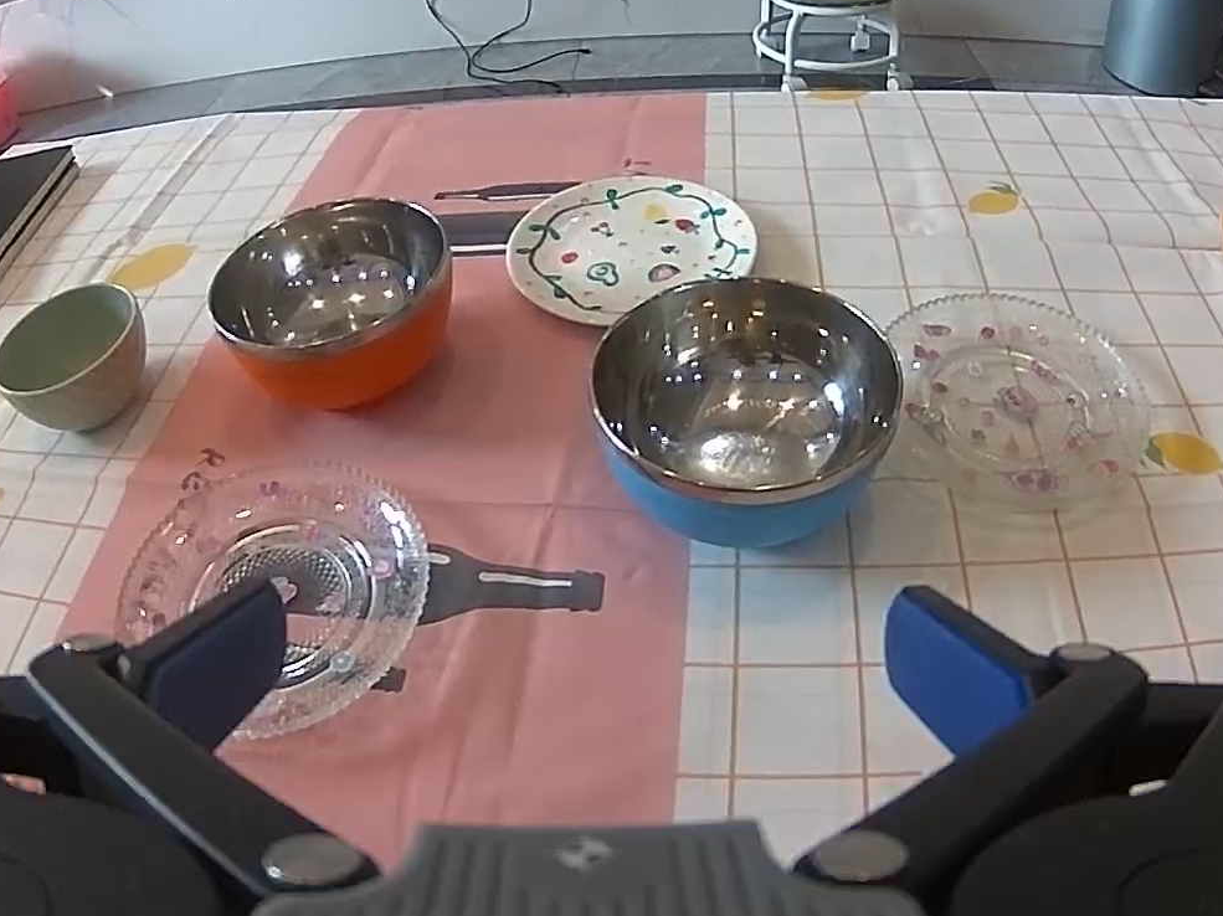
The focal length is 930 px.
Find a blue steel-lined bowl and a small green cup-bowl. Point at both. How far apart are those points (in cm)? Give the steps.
Blue steel-lined bowl: at (743, 400), depth ≈ 40.3 cm
Small green cup-bowl: at (88, 327), depth ≈ 51.1 cm
Difference in the image plane ≈ 37.5 cm
Depth difference = 51.1 - 40.3 = 10.8 cm
Distance = √(difference in the image plane² + depth difference²) = √(37.5² + 10.8²) = 39.0 cm
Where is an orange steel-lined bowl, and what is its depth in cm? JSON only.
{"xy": [329, 304], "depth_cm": 48.6}
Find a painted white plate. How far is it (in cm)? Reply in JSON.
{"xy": [599, 248], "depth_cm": 56.0}
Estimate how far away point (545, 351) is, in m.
0.504
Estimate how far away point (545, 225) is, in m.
0.577
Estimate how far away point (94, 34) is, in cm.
187.0
